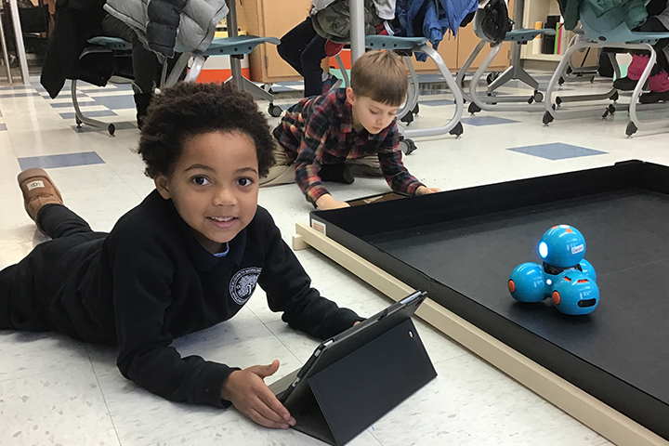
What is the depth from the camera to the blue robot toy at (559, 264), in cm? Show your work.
Opposite edges: (507, 284), (597, 284)
Physical size parallel to the image plane: about 13.8 cm
Size in pixels = 597 - 507 = 90 px
Focal length: about 590 px
Distance from the camera = focal length * physical size / size in pixels = 590 * 13.8 / 90 = 90.5 cm
